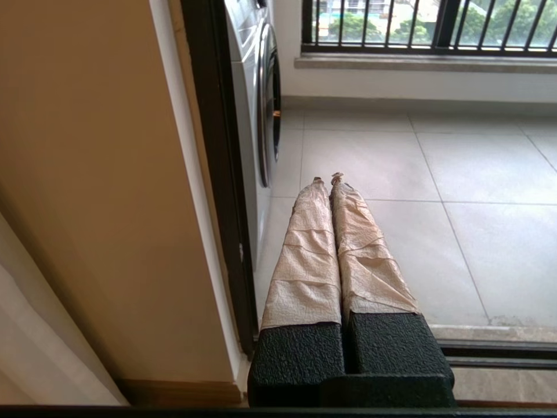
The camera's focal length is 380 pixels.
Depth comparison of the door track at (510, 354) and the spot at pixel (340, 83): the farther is the spot at pixel (340, 83).
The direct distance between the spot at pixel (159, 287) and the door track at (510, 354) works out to 3.0 feet.
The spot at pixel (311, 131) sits 7.0 feet from the camera.
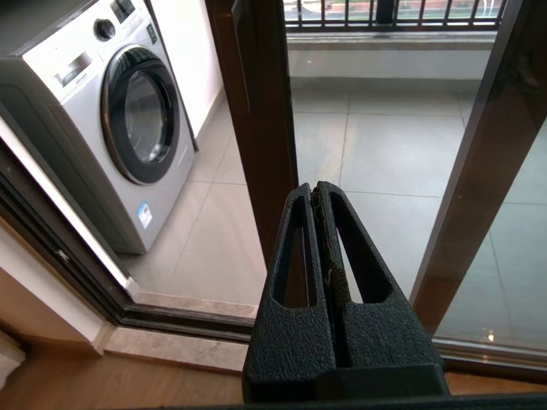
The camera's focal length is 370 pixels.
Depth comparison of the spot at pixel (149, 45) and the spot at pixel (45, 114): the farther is the spot at pixel (149, 45).
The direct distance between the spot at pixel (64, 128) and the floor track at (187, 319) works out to 2.4 feet.
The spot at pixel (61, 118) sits 3.4 feet from the camera.
